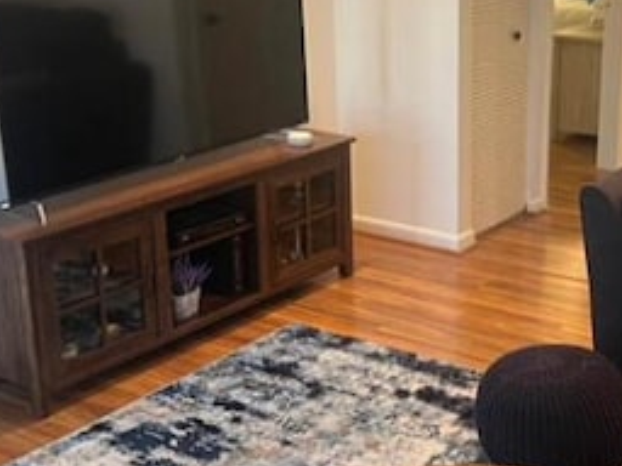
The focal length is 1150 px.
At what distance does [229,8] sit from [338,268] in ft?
4.02

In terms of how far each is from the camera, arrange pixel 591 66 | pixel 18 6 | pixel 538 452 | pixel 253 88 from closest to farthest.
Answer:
pixel 538 452 < pixel 18 6 < pixel 253 88 < pixel 591 66

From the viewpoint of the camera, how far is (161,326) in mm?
4054

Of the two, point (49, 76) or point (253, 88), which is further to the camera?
point (253, 88)

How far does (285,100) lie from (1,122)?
1340mm

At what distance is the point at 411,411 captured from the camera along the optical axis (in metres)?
3.57

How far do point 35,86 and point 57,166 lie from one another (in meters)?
0.26

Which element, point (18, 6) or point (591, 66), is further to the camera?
point (591, 66)

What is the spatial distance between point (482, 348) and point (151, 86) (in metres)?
1.47

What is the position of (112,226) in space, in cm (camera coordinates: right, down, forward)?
(-63, -2, 379)

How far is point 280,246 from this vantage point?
4519mm

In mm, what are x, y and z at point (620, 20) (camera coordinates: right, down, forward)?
(1597, -1099, 5786)

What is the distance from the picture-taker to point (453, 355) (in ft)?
13.2

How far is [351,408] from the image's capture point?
361cm

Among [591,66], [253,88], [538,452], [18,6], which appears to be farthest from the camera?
[591,66]

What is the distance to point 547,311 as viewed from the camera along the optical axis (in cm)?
443

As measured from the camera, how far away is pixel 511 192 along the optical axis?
18.2 ft

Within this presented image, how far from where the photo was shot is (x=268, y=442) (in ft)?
11.2

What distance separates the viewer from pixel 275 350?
4097 millimetres

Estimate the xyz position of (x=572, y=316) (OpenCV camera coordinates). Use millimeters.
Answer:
(1011, 325, 4361)

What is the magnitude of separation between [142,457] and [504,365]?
109cm

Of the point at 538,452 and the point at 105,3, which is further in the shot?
the point at 105,3

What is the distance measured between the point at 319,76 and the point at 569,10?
8.55 ft
